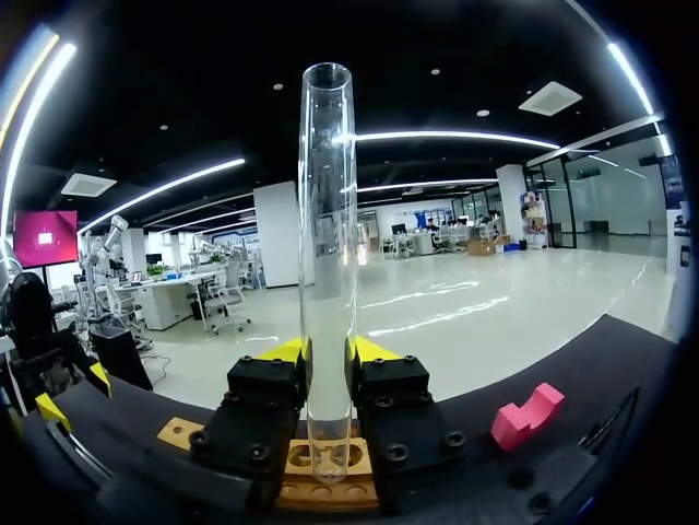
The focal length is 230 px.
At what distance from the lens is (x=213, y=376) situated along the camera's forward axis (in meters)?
1.576

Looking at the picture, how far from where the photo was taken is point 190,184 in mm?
3941

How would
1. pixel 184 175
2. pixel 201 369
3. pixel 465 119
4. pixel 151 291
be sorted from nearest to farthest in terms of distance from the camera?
1. pixel 201 369
2. pixel 151 291
3. pixel 465 119
4. pixel 184 175

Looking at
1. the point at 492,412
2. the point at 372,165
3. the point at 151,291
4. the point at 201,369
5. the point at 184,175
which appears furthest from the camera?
the point at 372,165

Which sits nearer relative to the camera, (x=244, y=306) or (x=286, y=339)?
(x=286, y=339)

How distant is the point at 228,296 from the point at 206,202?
10.062ft

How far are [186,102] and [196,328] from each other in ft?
9.722

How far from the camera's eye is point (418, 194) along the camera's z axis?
5285 millimetres

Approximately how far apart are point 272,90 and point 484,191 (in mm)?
5863

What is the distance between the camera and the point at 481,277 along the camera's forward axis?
344.7cm

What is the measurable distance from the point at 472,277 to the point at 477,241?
2.293 m

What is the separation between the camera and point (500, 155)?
431.6cm

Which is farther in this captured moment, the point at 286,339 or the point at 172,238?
the point at 172,238

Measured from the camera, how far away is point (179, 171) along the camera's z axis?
10.188ft

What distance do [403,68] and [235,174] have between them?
357.7 centimetres

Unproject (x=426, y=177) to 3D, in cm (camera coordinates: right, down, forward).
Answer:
(216.4, -182.5, 498.0)

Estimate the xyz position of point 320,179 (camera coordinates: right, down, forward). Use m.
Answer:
(-0.006, -0.028, 0.084)

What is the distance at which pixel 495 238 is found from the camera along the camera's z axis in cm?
516.4

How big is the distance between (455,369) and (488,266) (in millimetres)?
3522

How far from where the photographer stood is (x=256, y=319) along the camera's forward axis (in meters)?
3.072

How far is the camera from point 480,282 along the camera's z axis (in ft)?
10.573

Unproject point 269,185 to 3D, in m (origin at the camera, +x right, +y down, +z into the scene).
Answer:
(-1.491, -1.561, 4.913)

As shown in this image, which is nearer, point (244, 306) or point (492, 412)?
point (492, 412)
